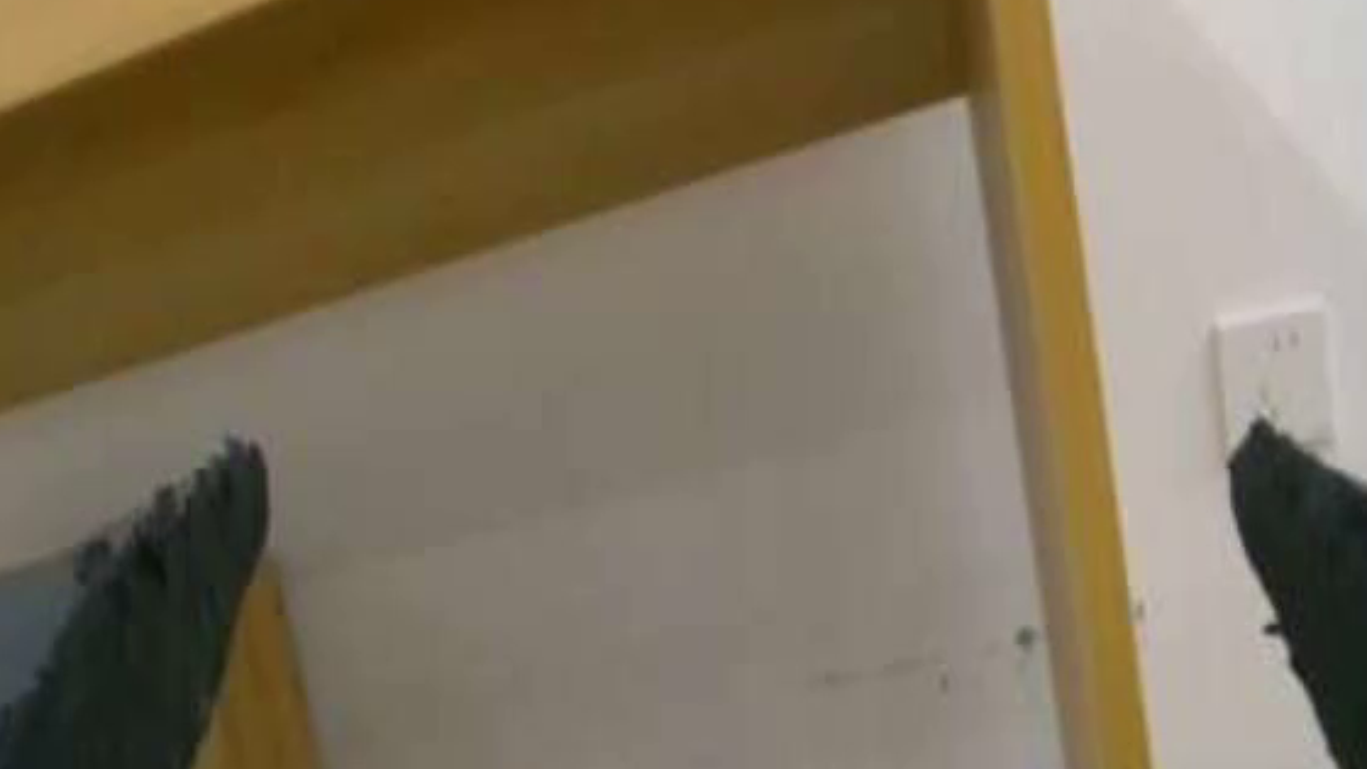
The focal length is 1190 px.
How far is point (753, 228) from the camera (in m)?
1.085
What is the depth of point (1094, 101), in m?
1.004
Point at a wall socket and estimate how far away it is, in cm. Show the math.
Pixel: (1277, 374)
Opposite edges: (1211, 382), (1330, 375)
Span in pixels = √((1330 − 1211)² + (382 − 375)²) = 119 px
Actual span ≈ 9.6 cm
Distance = focal length × actual span ÷ span in pixels = 1190 × 9.6 ÷ 119 = 96.0 cm
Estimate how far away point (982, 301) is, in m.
1.044
